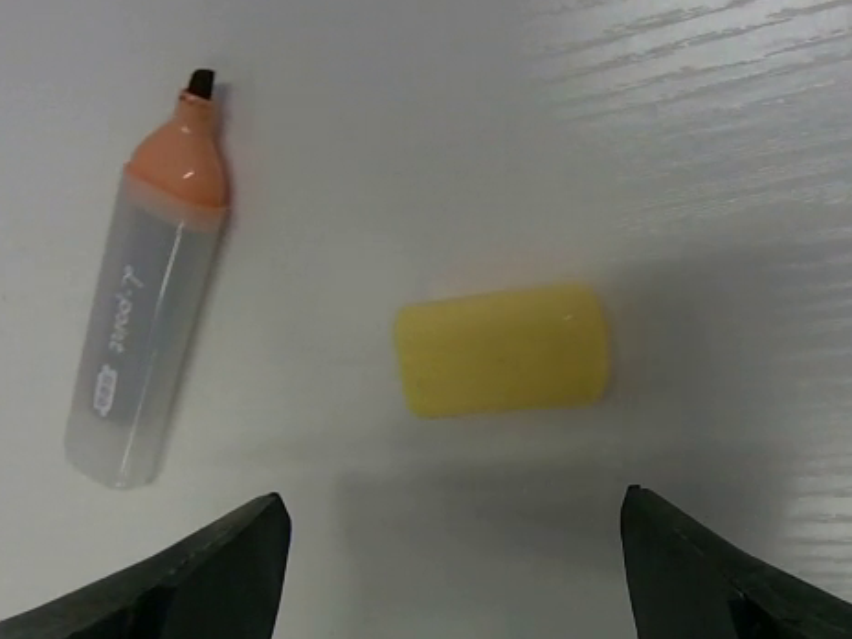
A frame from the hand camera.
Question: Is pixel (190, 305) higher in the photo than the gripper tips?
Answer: Yes.

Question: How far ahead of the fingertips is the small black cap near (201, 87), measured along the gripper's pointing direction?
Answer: 6.9 centimeters forward.

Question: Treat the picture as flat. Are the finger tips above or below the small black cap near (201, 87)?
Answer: The finger tips appear below the small black cap near (201, 87) in the picture.

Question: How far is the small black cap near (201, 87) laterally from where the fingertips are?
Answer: 5.3 centimeters left to line up with the small black cap near (201, 87).

